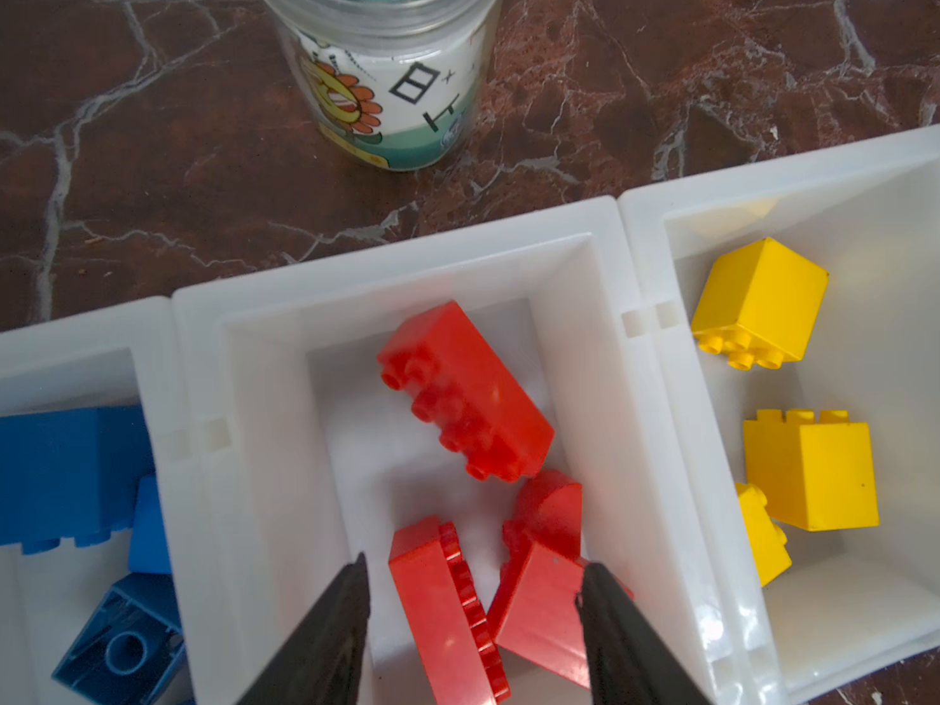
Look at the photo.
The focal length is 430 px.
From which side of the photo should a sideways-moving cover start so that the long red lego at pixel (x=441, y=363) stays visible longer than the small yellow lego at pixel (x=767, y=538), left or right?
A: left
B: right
B
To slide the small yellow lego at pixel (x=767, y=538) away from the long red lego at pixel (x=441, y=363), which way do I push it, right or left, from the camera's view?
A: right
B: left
A
